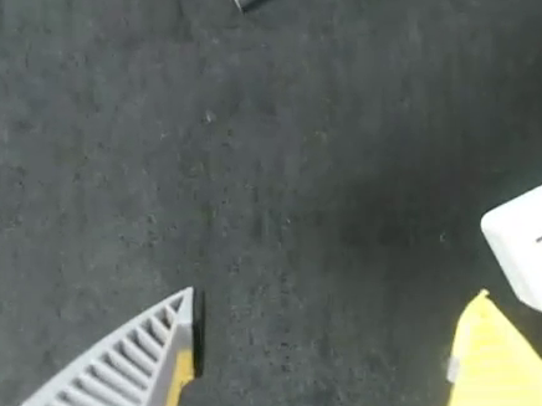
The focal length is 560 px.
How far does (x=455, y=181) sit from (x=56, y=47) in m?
0.13

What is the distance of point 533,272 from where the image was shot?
0.496 feet

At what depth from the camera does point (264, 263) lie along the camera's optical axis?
17.5 centimetres

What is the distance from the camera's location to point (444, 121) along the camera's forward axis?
171mm

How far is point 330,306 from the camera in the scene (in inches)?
6.82

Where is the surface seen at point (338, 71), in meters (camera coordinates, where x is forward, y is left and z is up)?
(0.173, -0.020, 0.040)

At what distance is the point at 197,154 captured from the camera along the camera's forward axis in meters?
0.18

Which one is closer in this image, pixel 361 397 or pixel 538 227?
pixel 538 227

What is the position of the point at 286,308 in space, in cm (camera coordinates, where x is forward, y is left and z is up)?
(17.4, -0.5, -3.3)

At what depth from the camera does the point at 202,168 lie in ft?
0.58

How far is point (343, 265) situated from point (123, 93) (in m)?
0.09

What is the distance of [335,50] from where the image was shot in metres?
0.17

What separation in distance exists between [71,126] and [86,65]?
0.02 metres

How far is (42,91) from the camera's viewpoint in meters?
0.18

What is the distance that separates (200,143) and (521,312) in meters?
0.11

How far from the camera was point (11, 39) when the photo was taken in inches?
7.20

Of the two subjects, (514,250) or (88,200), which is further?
(88,200)

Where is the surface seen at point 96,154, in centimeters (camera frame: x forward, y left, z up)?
(18.0, 5.6, 1.6)

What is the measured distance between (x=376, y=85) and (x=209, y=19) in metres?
0.06

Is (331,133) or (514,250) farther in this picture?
(331,133)
